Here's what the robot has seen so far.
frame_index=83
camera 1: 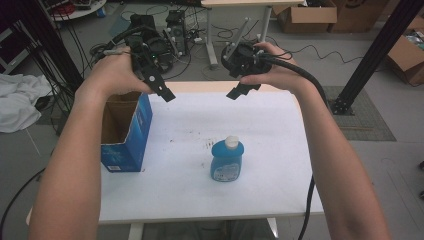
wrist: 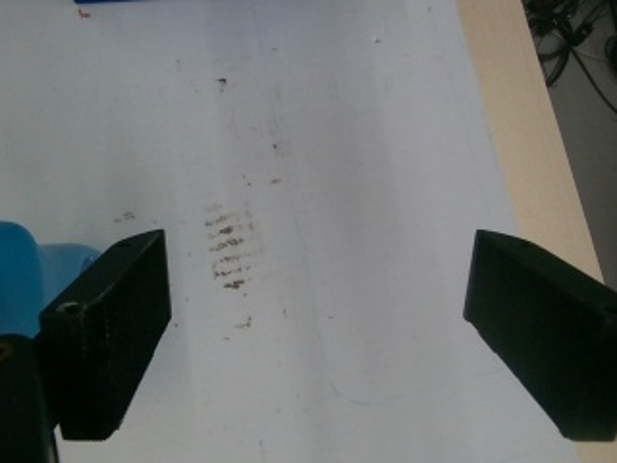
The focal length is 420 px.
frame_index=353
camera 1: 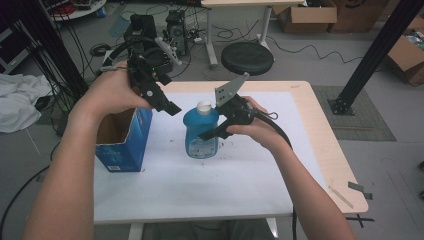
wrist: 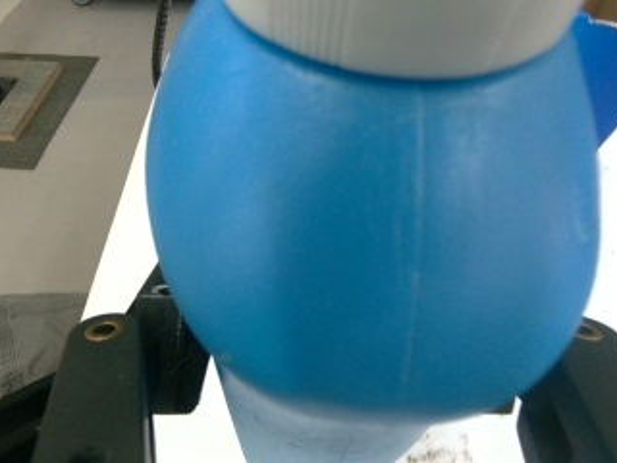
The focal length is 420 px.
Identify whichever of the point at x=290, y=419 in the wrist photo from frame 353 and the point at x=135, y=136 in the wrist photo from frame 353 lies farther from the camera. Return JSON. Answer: {"answer": "point at x=135, y=136 in the wrist photo from frame 353"}
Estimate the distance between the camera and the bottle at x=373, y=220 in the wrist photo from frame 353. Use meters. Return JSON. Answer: {"answer_m": 0.047}
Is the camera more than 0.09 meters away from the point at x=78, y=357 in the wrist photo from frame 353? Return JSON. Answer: {"answer": false}
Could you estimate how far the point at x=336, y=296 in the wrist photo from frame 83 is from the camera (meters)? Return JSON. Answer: {"answer_m": 0.356}
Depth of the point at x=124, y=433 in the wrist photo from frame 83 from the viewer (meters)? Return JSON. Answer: {"answer_m": 0.306}
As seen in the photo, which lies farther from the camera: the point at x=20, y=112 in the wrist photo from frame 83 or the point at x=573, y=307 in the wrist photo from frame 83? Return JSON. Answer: {"answer": "point at x=20, y=112 in the wrist photo from frame 83"}
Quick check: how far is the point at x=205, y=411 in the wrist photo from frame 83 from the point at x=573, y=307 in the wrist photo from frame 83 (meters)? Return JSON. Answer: {"answer_m": 0.304}
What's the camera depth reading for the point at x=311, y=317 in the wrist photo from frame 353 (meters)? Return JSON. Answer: {"answer_m": 0.052}
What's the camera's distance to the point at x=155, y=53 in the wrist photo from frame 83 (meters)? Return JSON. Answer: {"answer_m": 0.360}
